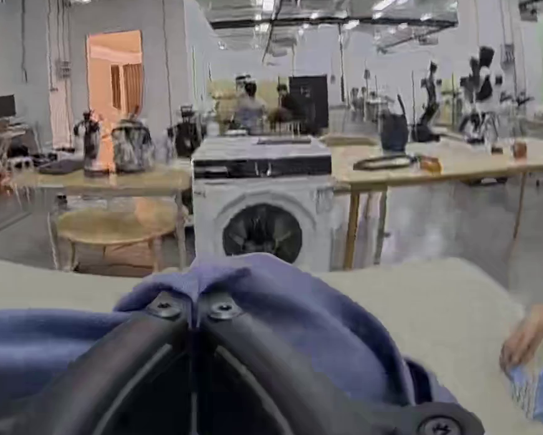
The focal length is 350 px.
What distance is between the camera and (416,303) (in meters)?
0.917

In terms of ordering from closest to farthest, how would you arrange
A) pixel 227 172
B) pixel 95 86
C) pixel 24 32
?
1. pixel 227 172
2. pixel 24 32
3. pixel 95 86

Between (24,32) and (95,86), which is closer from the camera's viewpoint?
(24,32)

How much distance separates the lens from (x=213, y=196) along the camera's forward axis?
1461mm

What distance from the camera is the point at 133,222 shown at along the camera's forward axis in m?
1.836

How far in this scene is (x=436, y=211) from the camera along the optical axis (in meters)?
3.351

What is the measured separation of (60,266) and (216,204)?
3.722ft

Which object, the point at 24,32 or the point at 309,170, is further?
the point at 24,32

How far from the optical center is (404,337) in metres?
0.791

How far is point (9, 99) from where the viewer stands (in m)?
4.342

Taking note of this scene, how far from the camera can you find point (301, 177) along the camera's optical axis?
4.806ft

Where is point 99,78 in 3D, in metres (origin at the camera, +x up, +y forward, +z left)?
(2.572, 5.758, 3.230)

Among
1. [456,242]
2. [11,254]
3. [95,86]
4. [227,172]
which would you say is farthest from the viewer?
[95,86]

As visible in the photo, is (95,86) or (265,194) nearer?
(265,194)

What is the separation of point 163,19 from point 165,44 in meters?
0.478

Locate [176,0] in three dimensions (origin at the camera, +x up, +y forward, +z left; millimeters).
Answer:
(3870, 5347, 1611)

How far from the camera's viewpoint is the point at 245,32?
25.940 ft

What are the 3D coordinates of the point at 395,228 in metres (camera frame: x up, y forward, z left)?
(-0.128, 3.085, -1.098)

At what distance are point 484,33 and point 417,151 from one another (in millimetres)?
5106

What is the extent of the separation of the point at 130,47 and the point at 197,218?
5.683 meters

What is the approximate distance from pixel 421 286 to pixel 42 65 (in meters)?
6.397

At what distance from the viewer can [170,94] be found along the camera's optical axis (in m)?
5.867

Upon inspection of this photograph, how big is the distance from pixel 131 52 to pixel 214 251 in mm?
5737
